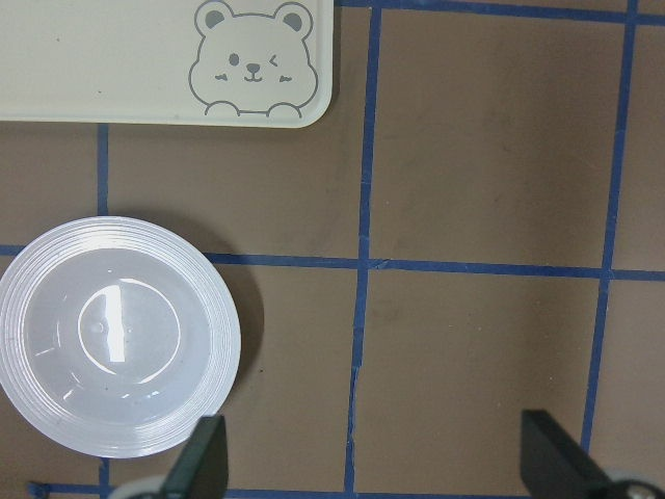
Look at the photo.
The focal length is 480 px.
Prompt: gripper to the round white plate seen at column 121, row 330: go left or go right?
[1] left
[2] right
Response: 1

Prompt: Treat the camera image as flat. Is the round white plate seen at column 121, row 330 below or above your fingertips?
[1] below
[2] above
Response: 2

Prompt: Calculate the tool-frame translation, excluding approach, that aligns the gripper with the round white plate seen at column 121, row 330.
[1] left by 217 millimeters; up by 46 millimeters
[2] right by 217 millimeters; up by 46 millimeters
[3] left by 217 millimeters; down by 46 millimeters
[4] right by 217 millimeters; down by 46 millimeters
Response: 3

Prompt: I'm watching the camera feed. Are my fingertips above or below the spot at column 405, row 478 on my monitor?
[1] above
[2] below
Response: 1

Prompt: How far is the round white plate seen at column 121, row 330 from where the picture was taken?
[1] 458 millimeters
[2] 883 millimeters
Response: 1

